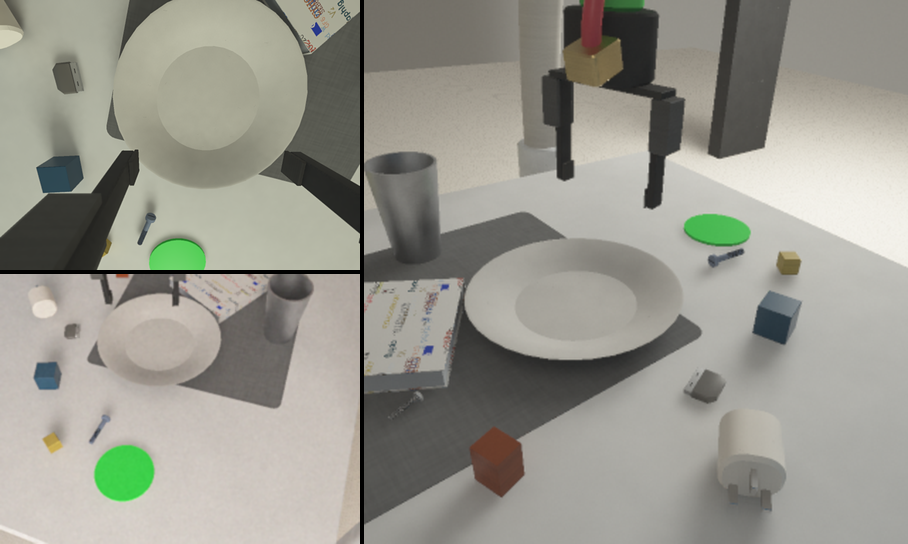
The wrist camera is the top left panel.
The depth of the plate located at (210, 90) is 229 millimetres.
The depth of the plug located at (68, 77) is 218 millimetres.
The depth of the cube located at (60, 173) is 221 millimetres.
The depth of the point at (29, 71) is 222 millimetres.
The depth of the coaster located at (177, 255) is 298 millimetres.
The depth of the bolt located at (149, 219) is 265 millimetres.
